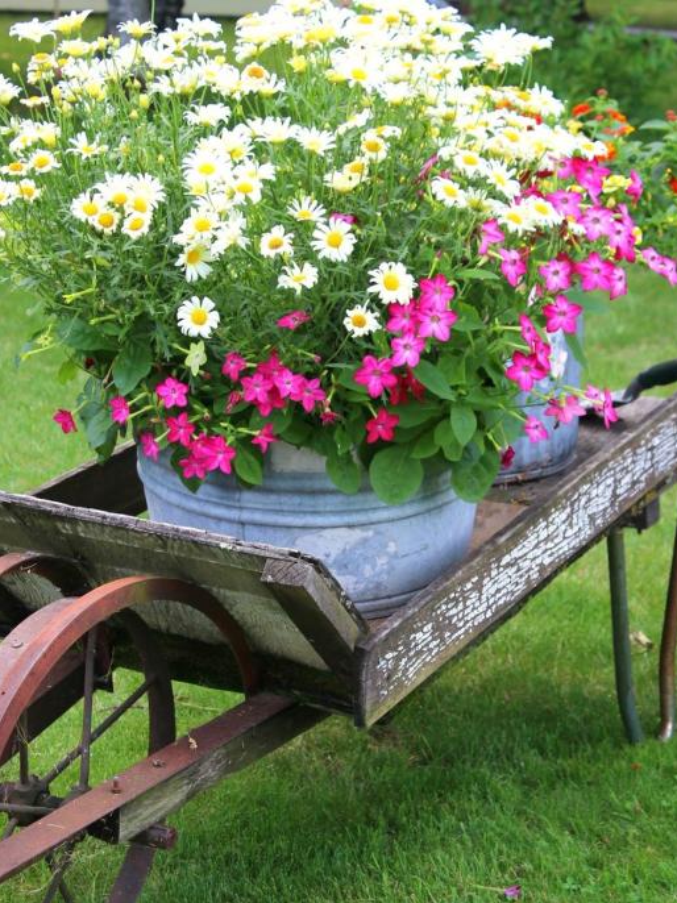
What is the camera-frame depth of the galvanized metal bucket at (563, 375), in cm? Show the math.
Edges: (562, 333), (506, 483)
Actual span parallel to the image plane ≈ 30.0 cm
Apparent span = √((562 - 506)² + (483 - 333)²) = 160 px
Focal length ≈ 1440 px
Distance = focal length · actual span / apparent span = 1440 · 30.0 / 160 = 270.0 cm
